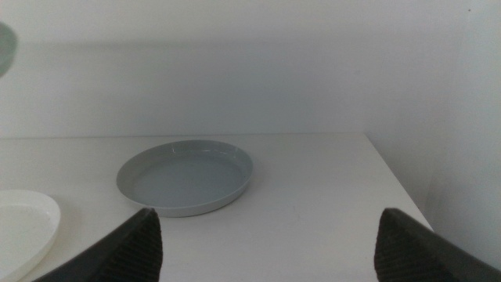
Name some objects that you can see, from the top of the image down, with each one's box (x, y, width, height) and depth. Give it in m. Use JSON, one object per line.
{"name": "gray round tray", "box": [117, 140, 136, 77], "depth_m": 0.509}
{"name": "white plate", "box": [0, 190, 60, 92], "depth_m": 0.421}

